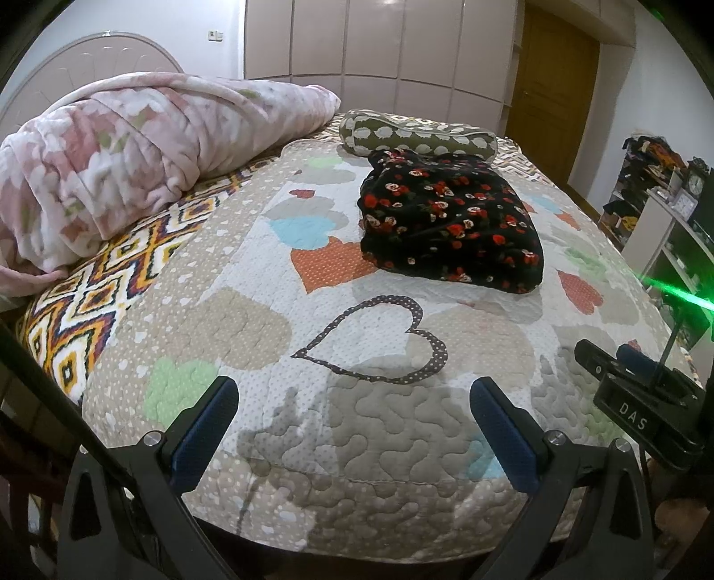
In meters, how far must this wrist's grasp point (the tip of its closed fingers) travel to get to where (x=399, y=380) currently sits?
0.10

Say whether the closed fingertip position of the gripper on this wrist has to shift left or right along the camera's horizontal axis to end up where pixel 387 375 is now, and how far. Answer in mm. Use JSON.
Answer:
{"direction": "right", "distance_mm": 27}

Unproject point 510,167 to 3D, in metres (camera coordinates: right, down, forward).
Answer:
(0.554, -0.469, 0.777)

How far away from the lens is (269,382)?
201 mm

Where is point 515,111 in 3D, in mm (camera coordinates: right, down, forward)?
(1658, -1941, 1969)

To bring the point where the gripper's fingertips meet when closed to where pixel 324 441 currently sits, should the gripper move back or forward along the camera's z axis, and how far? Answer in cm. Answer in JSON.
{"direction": "forward", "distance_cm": 4.4}

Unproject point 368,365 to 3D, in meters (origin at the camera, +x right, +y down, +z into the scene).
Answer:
(0.012, 0.054, 0.223)

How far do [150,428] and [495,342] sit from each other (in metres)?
0.32

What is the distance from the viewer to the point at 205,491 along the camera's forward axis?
138 mm

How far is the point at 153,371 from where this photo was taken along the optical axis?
0.621ft

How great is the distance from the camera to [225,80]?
405mm

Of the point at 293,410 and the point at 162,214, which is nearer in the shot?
the point at 293,410

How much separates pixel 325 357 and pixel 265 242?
0.19 m

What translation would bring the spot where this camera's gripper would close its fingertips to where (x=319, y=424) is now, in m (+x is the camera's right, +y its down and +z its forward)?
(-0.025, 0.055, 0.051)

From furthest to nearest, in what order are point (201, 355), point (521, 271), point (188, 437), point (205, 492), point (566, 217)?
point (566, 217), point (521, 271), point (201, 355), point (205, 492), point (188, 437)

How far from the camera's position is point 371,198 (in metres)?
0.29

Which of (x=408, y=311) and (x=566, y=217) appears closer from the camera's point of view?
(x=408, y=311)

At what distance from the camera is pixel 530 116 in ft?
6.42

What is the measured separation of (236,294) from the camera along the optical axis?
273 millimetres

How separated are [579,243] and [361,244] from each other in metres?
0.47

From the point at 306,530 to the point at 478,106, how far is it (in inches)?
97.00

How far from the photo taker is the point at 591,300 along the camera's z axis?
298 mm

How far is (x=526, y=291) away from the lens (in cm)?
29.0

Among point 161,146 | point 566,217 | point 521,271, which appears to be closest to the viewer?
point 521,271

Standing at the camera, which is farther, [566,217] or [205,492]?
[566,217]

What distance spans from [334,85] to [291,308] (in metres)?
2.21

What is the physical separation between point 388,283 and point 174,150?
1.468 ft
